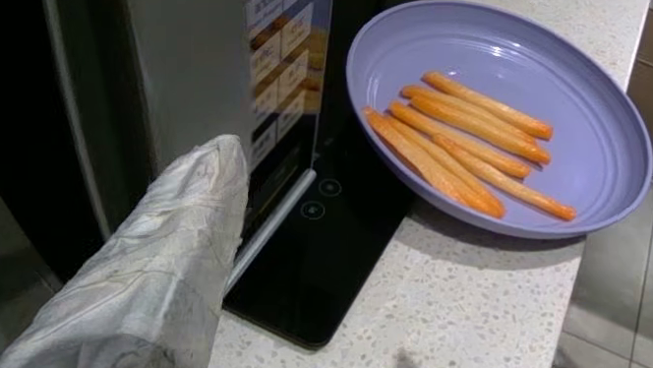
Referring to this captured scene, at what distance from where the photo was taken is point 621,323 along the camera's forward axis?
124.8cm

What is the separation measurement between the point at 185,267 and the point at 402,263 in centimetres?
23.8

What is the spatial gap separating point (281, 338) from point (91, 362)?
21.5 centimetres

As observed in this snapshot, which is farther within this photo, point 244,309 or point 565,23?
point 565,23

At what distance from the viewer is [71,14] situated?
13.9cm

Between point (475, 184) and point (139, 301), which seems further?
point (475, 184)

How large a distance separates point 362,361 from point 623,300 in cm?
118.9

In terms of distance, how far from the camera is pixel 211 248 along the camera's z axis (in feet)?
0.331

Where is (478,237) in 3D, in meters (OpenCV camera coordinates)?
(0.082, 0.029, 0.339)

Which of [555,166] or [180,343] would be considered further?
[555,166]

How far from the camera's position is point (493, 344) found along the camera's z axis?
0.296 m

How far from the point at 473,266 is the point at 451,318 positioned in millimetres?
36

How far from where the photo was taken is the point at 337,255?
31.4cm

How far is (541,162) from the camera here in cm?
37.9

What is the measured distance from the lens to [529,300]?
31.5 centimetres

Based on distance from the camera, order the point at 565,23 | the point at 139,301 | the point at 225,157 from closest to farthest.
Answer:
the point at 139,301, the point at 225,157, the point at 565,23

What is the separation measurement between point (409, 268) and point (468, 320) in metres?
0.039

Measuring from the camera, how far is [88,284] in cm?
8.8

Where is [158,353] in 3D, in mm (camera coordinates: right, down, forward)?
(-20, 21, 81)

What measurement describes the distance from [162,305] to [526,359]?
0.812 feet

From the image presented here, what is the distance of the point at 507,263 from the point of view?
0.329 m

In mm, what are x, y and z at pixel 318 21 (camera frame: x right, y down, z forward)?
(-2, -63, 253)

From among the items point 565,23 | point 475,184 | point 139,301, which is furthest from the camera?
point 565,23
